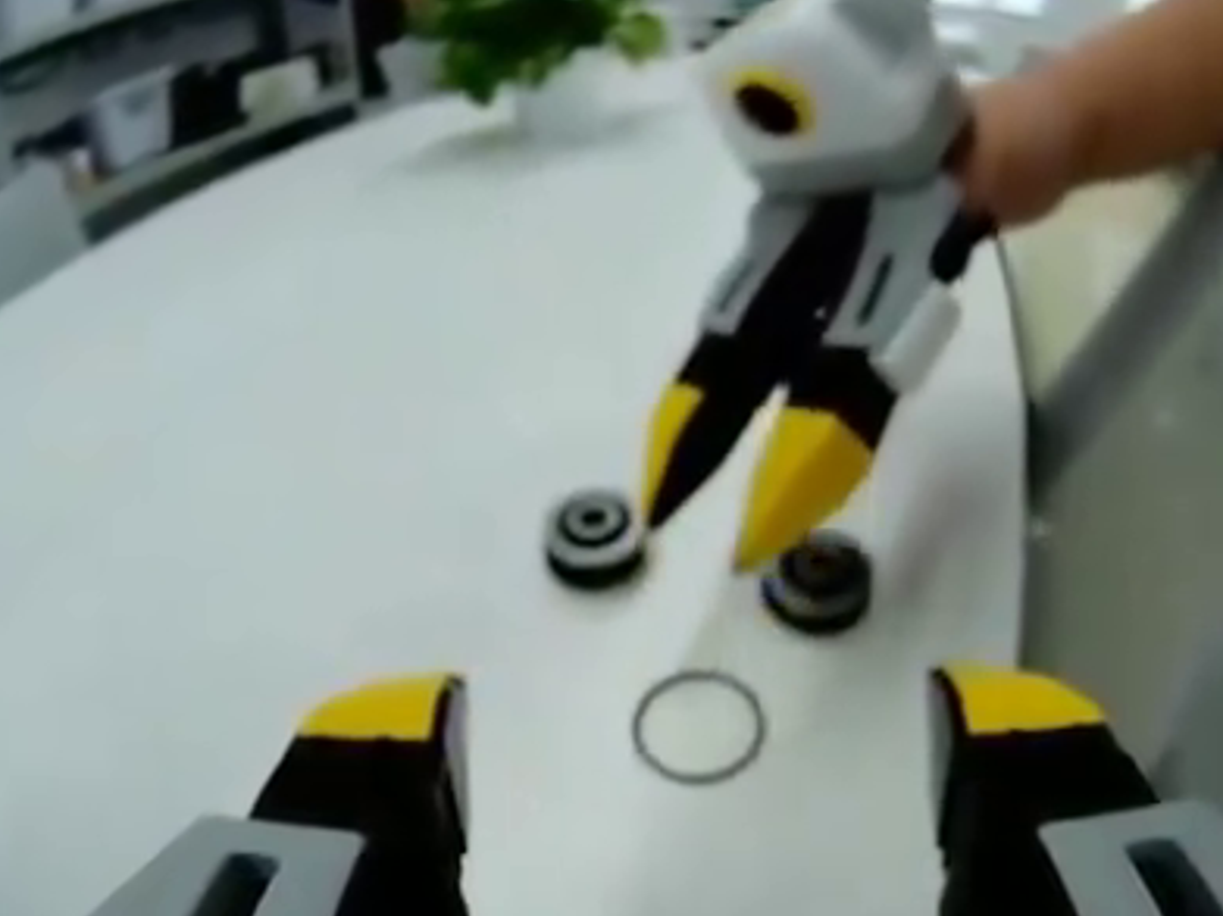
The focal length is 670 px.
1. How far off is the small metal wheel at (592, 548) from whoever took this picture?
About 25.0 cm.
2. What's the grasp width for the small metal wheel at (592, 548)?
About 3.8 cm.
